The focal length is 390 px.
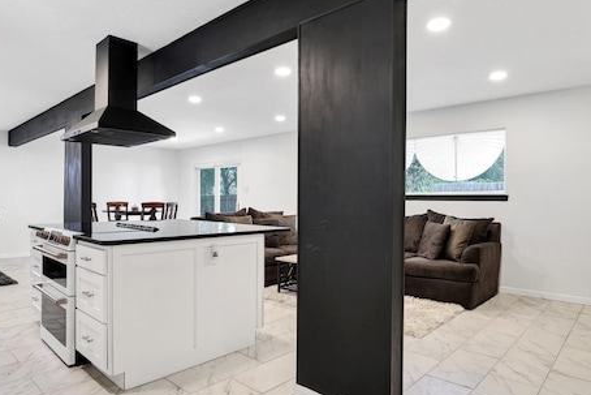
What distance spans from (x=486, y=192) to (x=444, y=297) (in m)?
1.68

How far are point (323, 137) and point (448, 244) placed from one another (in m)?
3.21

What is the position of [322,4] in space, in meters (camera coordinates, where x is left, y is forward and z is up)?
(-0.14, 2.15, 1.04)

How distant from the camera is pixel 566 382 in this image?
256 centimetres

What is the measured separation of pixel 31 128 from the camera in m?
6.16

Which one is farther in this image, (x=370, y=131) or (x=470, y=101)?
(x=470, y=101)

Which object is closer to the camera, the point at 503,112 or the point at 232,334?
the point at 232,334

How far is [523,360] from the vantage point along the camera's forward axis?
2896mm

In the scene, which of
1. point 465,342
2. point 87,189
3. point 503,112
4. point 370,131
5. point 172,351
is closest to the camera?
point 370,131

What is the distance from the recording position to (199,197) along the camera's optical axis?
31.6ft

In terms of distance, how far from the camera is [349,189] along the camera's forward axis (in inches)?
79.5

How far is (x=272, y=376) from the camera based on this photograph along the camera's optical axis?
254 centimetres

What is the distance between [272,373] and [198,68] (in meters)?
2.24

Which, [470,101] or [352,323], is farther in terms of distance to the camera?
[470,101]

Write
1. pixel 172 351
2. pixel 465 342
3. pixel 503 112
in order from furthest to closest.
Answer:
pixel 503 112
pixel 465 342
pixel 172 351

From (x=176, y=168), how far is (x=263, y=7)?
811cm

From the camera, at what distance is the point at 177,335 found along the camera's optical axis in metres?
2.56

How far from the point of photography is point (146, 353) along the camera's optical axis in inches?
94.3

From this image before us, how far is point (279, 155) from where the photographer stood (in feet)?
24.9

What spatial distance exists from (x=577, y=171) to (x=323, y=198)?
150 inches

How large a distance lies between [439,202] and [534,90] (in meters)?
1.75

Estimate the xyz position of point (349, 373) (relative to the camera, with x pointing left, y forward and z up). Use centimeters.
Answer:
(-27, 200, -89)

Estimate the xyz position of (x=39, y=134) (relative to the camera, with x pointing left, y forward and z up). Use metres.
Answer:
(3.97, 5.94, 0.97)
